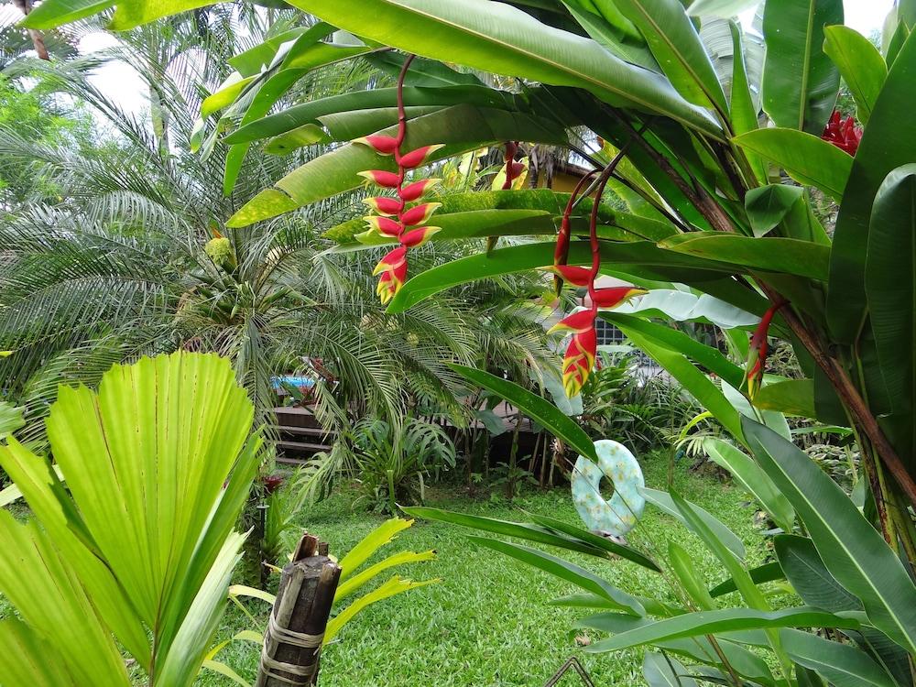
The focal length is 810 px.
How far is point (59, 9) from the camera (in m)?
1.313
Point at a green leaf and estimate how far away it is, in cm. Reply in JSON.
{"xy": [542, 257], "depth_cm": 158.9}
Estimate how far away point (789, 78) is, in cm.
149.4
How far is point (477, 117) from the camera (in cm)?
157.0
